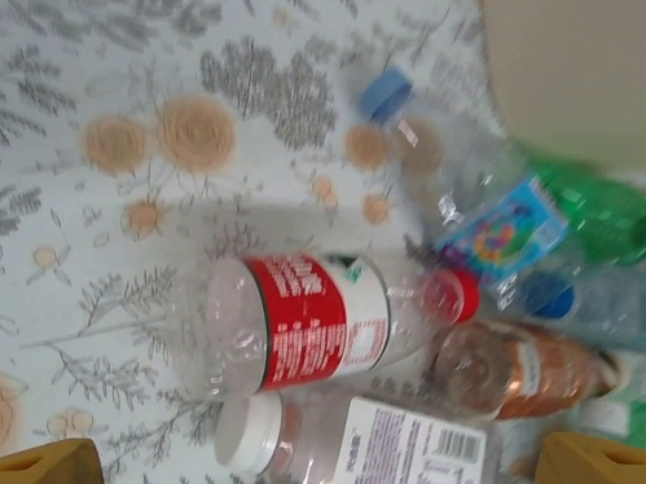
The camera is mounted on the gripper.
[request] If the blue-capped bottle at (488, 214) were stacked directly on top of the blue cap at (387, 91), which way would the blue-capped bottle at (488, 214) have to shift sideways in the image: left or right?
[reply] Left.
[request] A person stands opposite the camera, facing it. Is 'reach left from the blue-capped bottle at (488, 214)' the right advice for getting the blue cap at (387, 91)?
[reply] No.
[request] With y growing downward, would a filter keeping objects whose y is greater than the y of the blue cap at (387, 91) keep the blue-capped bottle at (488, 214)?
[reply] Yes.
